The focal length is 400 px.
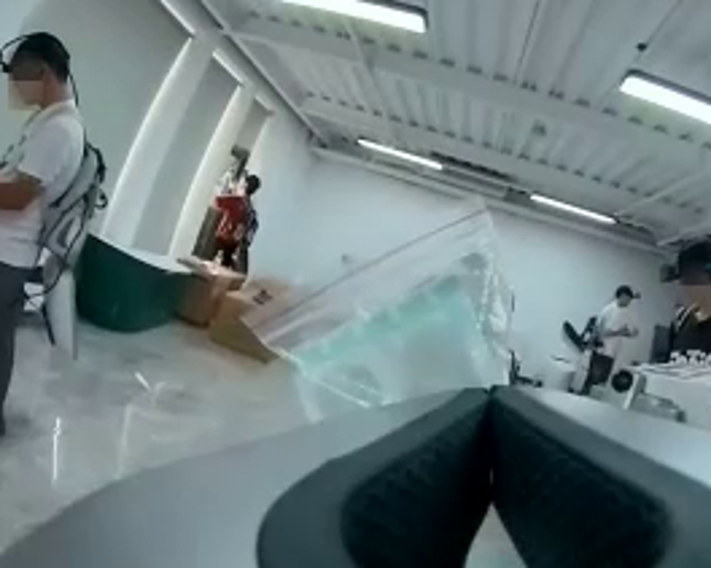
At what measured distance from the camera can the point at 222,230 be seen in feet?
15.09

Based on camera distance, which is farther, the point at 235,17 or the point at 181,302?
the point at 181,302

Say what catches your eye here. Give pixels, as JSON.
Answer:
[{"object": "package", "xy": [421, 353]}]

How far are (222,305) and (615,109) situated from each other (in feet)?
12.58

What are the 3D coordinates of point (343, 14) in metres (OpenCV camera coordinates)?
(-0.202, -2.045, 2.769)

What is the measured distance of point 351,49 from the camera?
10.402 ft

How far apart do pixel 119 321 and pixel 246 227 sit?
1.82 meters

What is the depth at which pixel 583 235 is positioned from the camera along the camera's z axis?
441.9 cm

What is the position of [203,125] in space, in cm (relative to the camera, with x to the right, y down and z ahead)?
(-168.1, -159.7, 419.7)

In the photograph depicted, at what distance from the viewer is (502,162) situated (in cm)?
424.1

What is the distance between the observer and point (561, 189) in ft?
13.47

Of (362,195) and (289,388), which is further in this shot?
(362,195)

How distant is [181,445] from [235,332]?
175.9cm

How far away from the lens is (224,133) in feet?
14.55

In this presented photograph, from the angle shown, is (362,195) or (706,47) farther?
(362,195)

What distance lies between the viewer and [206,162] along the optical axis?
14.553ft

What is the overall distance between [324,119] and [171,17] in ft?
7.21

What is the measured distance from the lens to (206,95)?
13.156ft
